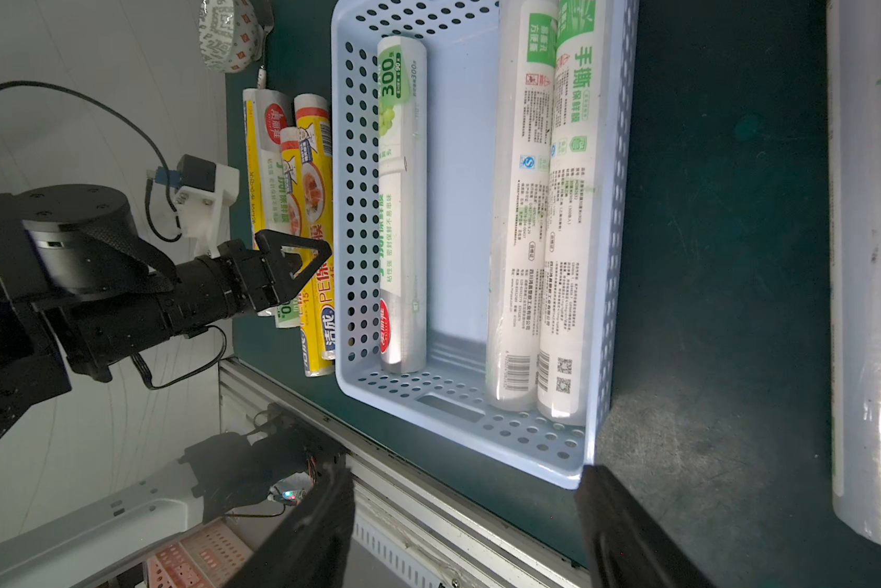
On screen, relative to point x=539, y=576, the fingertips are higher.
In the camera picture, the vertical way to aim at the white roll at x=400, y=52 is up.
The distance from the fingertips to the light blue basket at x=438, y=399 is 23.1 cm.
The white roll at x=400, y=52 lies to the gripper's left.
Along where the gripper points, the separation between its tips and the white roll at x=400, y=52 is 32.2 cm.
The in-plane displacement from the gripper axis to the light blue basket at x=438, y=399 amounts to 2.2 cm left and 13.8 cm down.
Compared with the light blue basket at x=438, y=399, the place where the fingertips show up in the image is lower.
